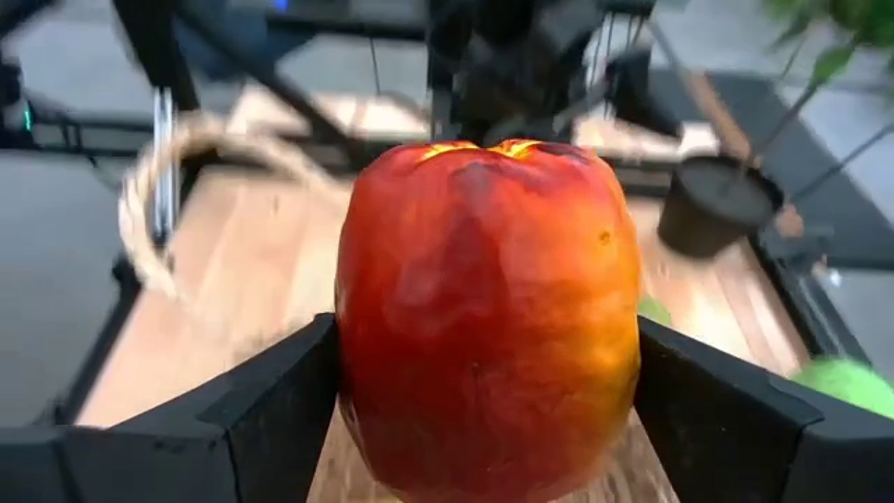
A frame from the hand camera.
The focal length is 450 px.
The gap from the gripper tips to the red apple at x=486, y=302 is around 0.036 metres.
